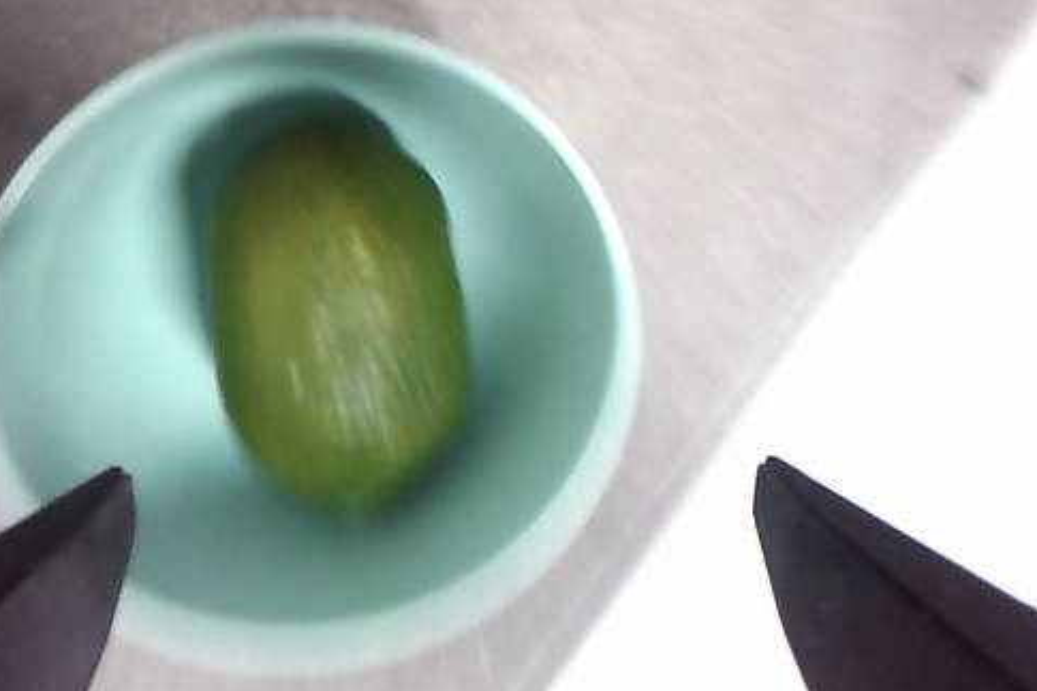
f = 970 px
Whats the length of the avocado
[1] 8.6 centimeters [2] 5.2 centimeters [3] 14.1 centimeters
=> [1]
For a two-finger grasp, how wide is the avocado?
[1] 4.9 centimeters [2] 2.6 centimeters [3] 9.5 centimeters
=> [1]
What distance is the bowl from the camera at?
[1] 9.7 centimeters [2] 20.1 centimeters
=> [2]
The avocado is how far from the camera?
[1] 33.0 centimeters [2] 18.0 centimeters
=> [2]
